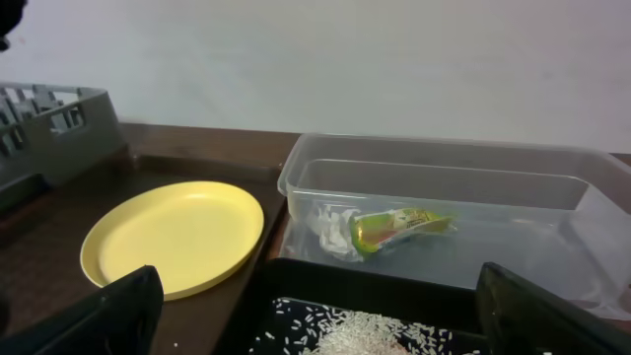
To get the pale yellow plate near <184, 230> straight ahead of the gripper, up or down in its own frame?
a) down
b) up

a)

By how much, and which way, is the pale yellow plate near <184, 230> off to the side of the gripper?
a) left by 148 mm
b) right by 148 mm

a)

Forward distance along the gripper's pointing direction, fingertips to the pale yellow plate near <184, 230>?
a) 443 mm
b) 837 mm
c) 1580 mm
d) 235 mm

d)

